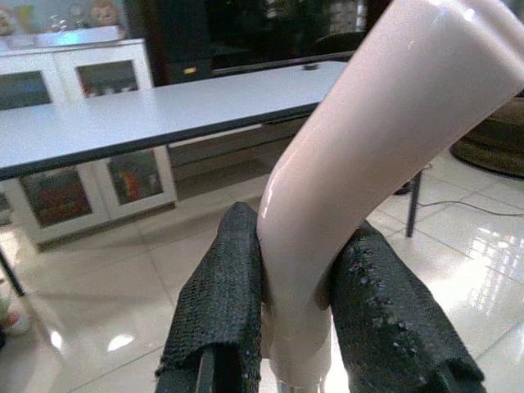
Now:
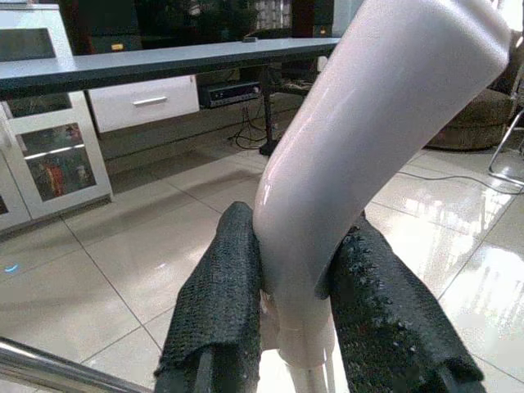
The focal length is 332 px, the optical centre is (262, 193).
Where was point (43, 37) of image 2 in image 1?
[129, 68]
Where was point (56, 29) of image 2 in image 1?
[140, 60]
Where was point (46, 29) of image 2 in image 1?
[132, 61]
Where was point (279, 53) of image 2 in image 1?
hidden
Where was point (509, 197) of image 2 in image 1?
out of view
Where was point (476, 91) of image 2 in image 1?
on the gripper
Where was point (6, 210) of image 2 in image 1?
[90, 211]
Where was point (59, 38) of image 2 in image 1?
[142, 68]
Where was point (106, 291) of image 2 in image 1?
[161, 296]
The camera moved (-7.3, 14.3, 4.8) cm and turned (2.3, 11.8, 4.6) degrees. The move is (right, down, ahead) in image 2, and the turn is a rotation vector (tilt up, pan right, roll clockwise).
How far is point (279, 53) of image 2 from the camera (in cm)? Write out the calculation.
Match in image 1: hidden, so can't triangulate
Depth by eye ≈ 86.8 cm
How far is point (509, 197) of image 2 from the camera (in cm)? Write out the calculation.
Match in image 1: out of view, so can't triangulate
Depth by eye ≈ 132.4 cm
